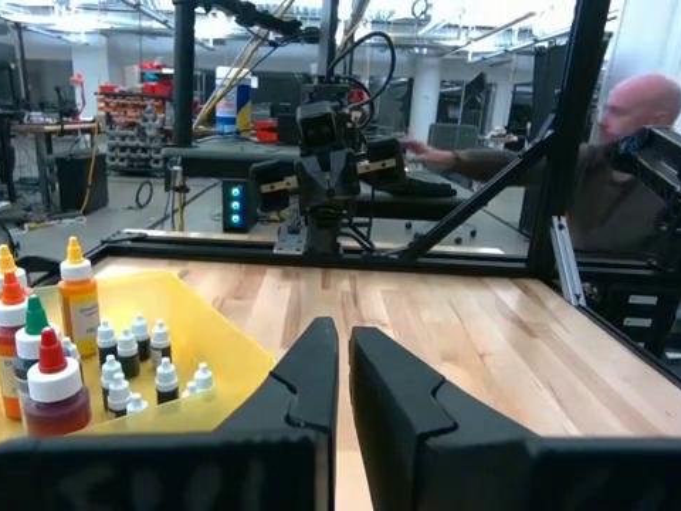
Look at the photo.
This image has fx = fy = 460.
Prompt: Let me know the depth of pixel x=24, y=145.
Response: I'd say 371.5 cm.

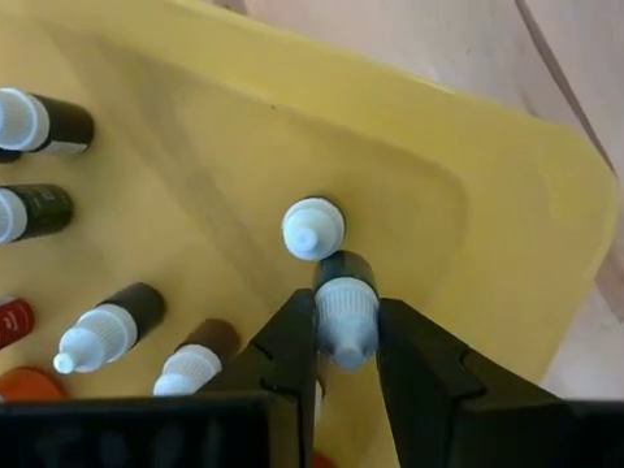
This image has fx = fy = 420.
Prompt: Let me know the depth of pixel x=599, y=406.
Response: I'd say 3.5 cm.

